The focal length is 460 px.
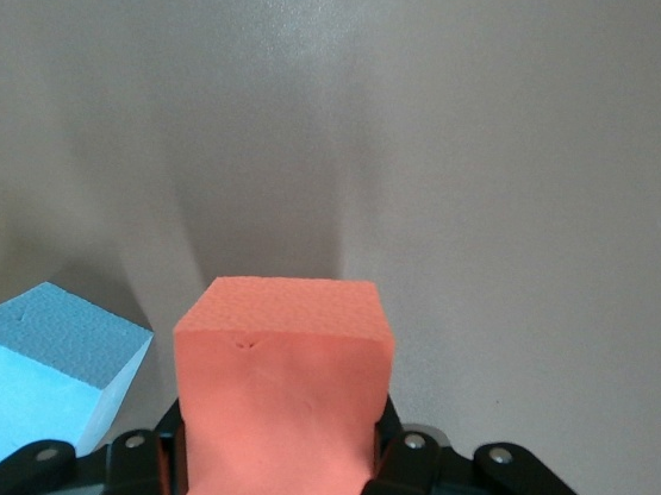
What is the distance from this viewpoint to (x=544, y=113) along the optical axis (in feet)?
0.71

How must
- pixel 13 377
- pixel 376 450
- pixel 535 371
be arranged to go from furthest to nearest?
1. pixel 535 371
2. pixel 13 377
3. pixel 376 450

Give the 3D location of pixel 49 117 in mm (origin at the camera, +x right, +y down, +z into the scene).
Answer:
(-132, -61, 210)

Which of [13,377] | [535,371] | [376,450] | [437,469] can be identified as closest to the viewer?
[437,469]

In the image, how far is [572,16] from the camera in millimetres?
210

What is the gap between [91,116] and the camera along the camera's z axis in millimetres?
211

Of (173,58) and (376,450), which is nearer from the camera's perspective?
(376,450)

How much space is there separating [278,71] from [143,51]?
0.204ft

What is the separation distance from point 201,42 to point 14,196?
11.7 cm

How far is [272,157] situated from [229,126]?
0.02 metres

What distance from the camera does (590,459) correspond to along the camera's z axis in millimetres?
254

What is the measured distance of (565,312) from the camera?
237 mm

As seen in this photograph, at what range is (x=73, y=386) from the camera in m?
0.17

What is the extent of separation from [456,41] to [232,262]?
0.15 meters

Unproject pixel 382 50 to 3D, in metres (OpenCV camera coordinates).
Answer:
(0.024, -0.090, 0.210)

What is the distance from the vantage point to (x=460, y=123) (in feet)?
0.71

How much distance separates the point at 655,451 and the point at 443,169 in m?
0.19

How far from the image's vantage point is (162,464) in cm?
10.8

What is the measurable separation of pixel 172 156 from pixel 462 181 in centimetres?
13.9

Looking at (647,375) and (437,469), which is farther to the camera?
(647,375)

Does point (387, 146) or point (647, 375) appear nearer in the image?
point (387, 146)

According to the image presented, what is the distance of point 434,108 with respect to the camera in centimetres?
21.6

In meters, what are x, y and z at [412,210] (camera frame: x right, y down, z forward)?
(0.040, -0.018, 0.225)
